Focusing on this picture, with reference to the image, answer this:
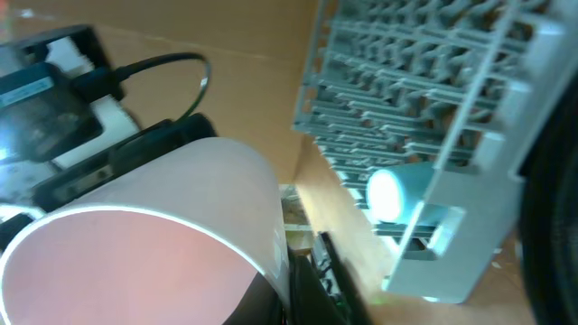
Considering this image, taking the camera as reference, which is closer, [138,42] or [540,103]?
[540,103]

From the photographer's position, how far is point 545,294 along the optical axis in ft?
0.759

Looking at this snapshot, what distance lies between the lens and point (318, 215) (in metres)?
0.772

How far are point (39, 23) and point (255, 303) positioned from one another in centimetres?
95.2

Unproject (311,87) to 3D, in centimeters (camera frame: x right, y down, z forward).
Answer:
(5.7, -17.3, 67.9)

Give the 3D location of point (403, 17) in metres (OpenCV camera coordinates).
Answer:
(0.185, -0.228, 0.460)

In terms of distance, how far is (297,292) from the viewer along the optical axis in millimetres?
68

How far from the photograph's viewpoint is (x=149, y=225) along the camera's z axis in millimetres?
117

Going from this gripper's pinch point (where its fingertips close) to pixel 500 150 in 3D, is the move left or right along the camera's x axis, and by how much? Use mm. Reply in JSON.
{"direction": "right", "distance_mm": 174}

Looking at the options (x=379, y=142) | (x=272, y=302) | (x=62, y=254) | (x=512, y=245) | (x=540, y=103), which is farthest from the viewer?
(x=379, y=142)

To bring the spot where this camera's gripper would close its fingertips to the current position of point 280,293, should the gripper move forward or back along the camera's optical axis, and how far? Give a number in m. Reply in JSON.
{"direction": "back", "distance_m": 0.024}

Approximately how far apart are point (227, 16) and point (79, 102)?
706 millimetres

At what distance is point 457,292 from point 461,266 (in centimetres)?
3.9

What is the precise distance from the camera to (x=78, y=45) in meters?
0.213

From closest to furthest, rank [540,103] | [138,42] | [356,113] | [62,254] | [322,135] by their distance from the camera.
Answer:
[62,254] → [540,103] → [356,113] → [322,135] → [138,42]

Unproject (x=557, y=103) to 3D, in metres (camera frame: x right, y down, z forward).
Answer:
(0.207, -0.045, 0.222)

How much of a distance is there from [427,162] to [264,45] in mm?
639

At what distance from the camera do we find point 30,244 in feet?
0.248

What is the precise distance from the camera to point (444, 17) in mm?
372

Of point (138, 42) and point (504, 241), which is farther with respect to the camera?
point (138, 42)

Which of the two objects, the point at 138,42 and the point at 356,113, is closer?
the point at 356,113

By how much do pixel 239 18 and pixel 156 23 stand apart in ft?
0.705

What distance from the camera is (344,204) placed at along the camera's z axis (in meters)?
0.627

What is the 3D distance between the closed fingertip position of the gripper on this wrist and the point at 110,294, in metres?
0.064

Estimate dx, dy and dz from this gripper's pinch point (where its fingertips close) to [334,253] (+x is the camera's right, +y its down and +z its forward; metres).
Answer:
(0.105, 0.164, 0.543)

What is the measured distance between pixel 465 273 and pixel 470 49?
24.2 cm

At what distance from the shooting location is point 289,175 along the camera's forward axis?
101.2 centimetres
